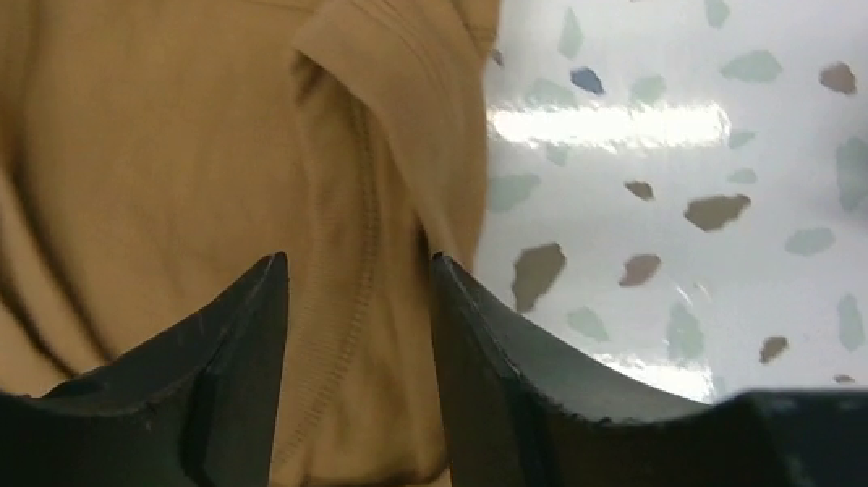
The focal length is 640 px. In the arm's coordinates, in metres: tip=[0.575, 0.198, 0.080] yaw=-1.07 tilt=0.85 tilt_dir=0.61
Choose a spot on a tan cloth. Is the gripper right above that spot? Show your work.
Tan cloth: pixel (190, 91)
Going straight down, the gripper lands at: (377, 246)
Error right in the picture ≈ -0.063 m
Error up in the picture ≈ 0.050 m
Picture right, in the arm's axes = (cos(yaw), sin(yaw)) = (cos(-1.07), sin(-1.07)) = (0.480, -0.877)
Picture up, in the arm's axes = (-sin(yaw), cos(yaw)) = (0.877, 0.480)
Move = error right × picture right + error up × picture up = -0.063 × (0.480, -0.877) + 0.050 × (0.877, 0.480) = (0.014, 0.079) m
Target = tip + move = (0.575, 0.198) + (0.014, 0.079) = (0.589, 0.277) m
Distance to move = √(0.014² + 0.079²) = 0.080 m
Lined up (within 0.02 m)? 0.080 ≥ 0.02, so no
